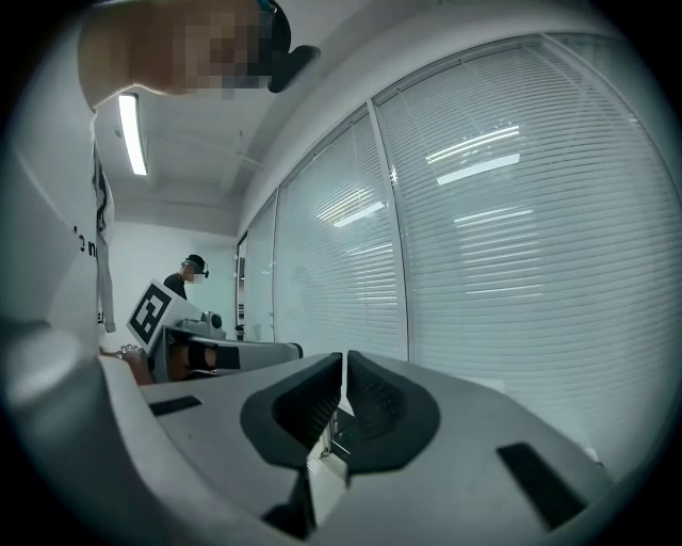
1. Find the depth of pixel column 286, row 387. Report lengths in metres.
0.058 metres
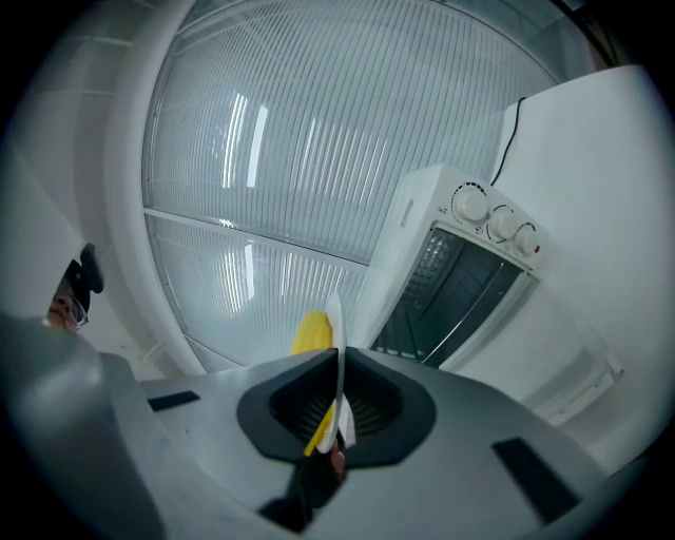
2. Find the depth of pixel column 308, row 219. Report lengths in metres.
0.501 metres
